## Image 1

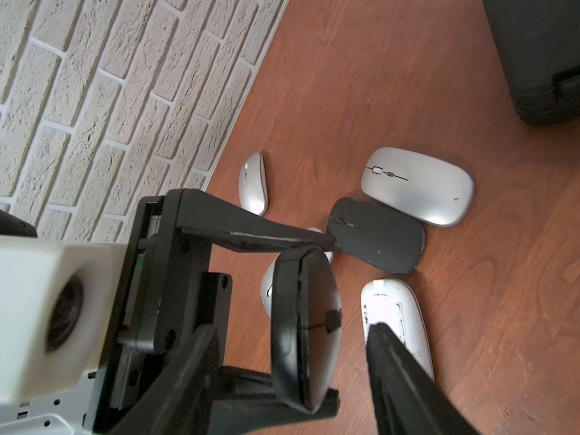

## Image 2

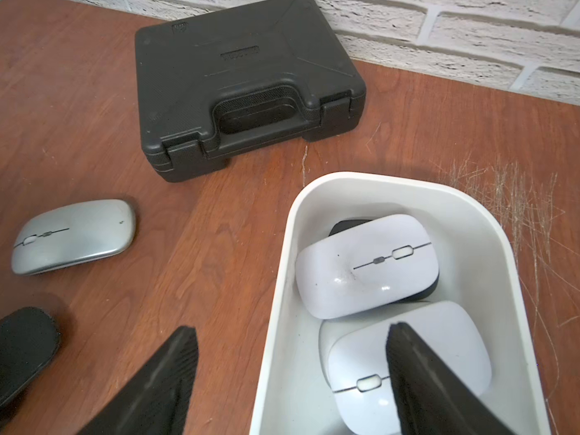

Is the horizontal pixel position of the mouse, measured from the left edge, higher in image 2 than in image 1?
No
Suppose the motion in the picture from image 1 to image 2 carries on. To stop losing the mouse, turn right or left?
Left
